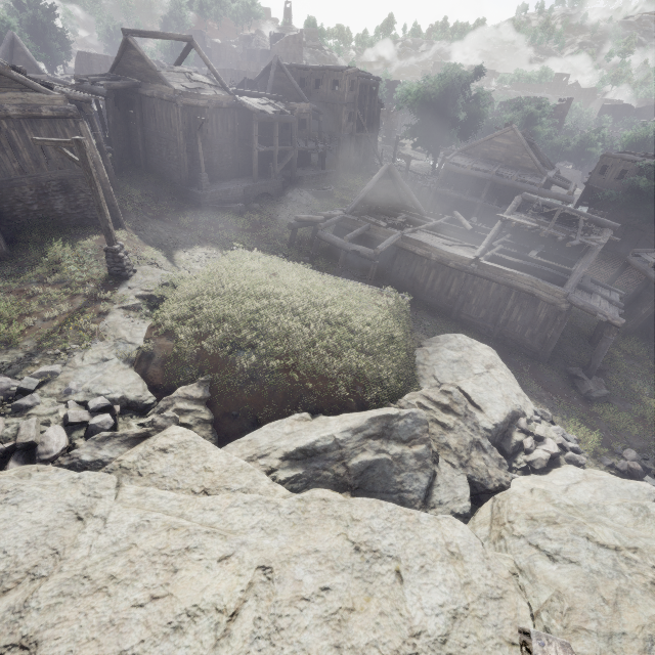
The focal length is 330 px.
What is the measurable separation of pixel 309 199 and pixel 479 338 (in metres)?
20.4

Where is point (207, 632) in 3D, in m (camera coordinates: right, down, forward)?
(-1.65, 4.19, 4.49)

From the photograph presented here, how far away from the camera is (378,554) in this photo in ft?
17.8

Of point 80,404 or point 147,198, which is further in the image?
point 147,198

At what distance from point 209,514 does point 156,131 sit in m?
28.1

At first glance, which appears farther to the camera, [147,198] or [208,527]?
[147,198]

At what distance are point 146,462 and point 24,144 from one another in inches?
601

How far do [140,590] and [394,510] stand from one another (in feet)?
13.9

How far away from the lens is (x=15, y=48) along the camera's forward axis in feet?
109

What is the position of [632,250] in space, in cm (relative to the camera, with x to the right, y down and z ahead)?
(2032, -514, 2178)

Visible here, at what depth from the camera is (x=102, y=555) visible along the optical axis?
5301mm

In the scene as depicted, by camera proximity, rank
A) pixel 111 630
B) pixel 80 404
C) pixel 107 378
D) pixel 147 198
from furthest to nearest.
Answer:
pixel 147 198 → pixel 107 378 → pixel 80 404 → pixel 111 630

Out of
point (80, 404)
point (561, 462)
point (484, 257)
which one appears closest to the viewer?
point (80, 404)

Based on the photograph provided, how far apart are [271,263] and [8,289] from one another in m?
9.31

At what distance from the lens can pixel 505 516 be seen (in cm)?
684

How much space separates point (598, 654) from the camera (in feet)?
15.4

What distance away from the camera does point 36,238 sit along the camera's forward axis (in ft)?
48.1

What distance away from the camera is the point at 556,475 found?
35.6 feet

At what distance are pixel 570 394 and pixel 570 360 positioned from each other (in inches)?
120

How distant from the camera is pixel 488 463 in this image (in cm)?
987

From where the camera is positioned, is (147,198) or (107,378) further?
(147,198)

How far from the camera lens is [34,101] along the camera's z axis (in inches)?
533

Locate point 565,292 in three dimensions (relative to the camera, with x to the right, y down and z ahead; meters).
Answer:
(11.32, -1.68, 15.58)
